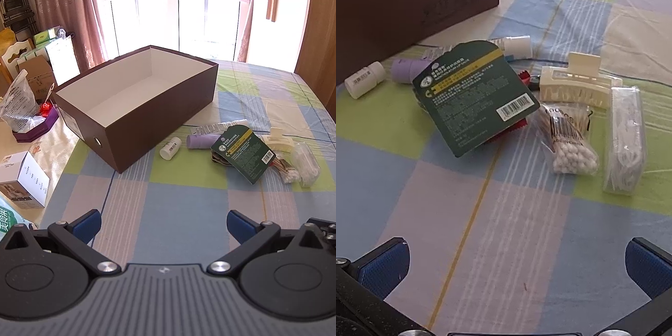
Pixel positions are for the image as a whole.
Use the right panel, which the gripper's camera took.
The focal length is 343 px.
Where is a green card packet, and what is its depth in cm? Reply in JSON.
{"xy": [473, 102], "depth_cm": 30.9}
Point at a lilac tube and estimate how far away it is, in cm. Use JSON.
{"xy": [406, 69], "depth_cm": 36.3}
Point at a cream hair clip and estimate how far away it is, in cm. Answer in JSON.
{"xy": [579, 82], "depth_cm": 33.8}
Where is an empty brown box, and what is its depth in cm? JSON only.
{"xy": [378, 24], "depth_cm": 37.3}
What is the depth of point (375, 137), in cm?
33.8
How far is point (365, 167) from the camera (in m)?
0.316
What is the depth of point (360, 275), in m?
0.090
